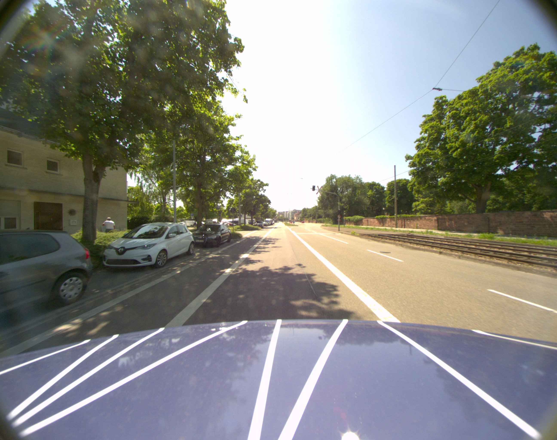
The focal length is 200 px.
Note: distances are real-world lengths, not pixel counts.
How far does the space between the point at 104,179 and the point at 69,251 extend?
5.40m

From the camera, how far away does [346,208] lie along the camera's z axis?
6367 centimetres

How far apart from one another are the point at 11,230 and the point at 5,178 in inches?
110

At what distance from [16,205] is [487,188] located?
36713 mm

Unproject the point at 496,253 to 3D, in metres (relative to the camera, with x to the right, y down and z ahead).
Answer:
(11.91, 1.71, 10.72)

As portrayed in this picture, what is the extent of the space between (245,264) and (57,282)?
5053 mm

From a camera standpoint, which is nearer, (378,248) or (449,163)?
(378,248)

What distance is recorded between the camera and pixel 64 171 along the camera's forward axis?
12666 millimetres

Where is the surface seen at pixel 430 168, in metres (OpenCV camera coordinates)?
(17.40, -6.15, 22.61)

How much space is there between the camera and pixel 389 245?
537 inches

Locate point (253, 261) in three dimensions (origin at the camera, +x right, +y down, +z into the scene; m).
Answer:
(-1.08, 1.66, 8.24)

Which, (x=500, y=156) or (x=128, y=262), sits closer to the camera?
(x=128, y=262)

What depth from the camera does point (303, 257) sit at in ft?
29.5

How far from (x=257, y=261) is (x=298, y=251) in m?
3.21

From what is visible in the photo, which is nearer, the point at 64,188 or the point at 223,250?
the point at 223,250

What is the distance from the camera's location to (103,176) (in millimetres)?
7875

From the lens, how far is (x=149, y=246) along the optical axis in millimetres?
6571

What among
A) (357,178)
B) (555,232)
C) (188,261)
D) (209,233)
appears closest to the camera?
(188,261)

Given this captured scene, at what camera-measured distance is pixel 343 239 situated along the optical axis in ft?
60.6

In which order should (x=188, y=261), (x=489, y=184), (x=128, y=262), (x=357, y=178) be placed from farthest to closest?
(x=357, y=178) > (x=489, y=184) > (x=188, y=261) > (x=128, y=262)

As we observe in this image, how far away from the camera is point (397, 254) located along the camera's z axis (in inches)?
410

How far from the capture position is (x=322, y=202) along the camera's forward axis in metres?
72.4

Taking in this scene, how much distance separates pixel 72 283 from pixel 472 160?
98.6 feet
